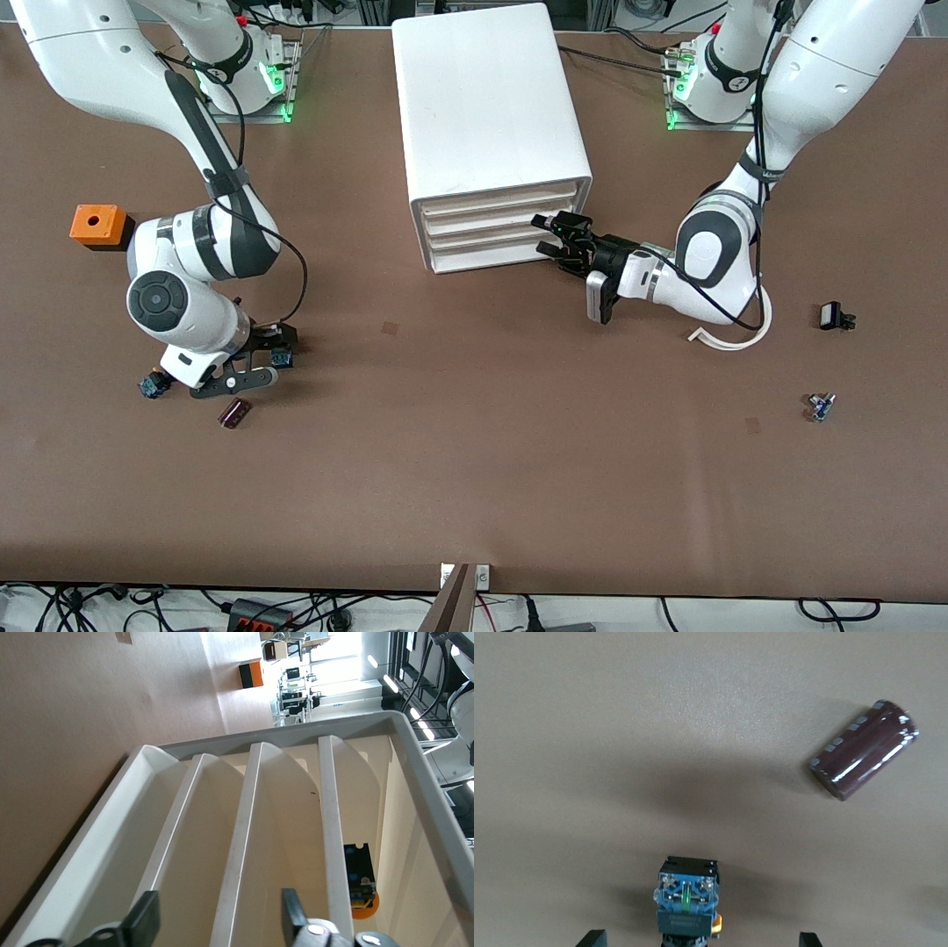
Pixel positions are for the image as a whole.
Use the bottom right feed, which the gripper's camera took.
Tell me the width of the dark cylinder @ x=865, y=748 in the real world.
around 2.9 centimetres
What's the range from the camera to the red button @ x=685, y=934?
around 19.2 centimetres
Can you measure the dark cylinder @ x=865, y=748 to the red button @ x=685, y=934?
around 14.4 centimetres
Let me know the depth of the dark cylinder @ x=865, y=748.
around 17.0 centimetres
